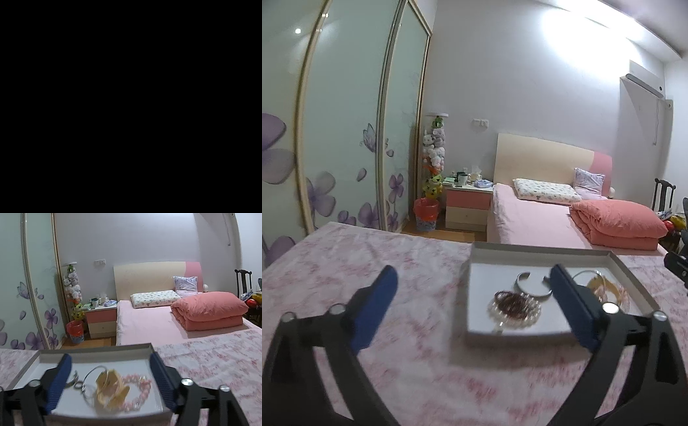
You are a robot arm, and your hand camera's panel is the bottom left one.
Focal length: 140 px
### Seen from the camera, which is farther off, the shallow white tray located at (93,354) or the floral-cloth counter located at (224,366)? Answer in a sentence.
Of the shallow white tray located at (93,354) and the floral-cloth counter located at (224,366), the more distant from the viewpoint is the shallow white tray.

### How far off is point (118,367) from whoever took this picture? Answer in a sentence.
The camera is separated from point (118,367) by 0.3 metres.

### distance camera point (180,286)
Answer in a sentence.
As far as I can tell, point (180,286) is 2.0 metres from the camera.

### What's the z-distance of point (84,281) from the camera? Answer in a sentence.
From the lens, point (84,281) is about 2.1 metres away.

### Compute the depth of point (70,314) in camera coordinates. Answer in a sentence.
In this image, the depth of point (70,314) is roughly 2.1 metres.

